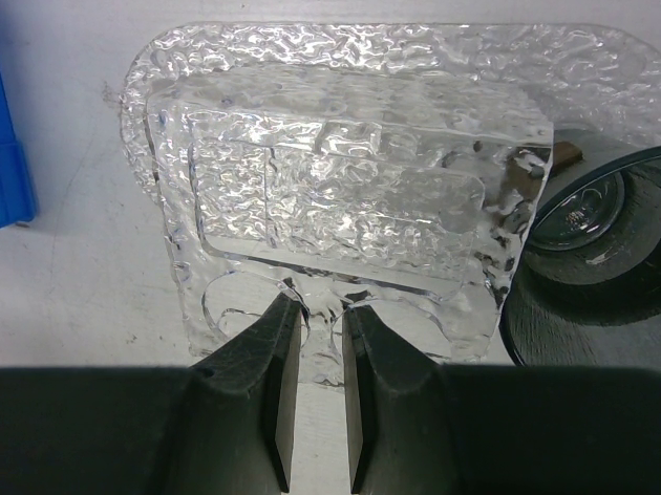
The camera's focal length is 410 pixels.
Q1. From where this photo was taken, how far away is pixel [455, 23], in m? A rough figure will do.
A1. 0.19 meters

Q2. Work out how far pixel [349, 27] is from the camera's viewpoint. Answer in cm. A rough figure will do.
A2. 20 centimeters

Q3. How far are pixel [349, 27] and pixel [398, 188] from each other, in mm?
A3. 135 millimeters

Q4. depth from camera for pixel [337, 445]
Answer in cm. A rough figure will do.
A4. 31 centimeters

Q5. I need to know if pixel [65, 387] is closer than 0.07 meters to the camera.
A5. Yes

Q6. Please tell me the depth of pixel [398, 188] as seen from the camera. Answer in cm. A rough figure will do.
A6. 10 centimeters

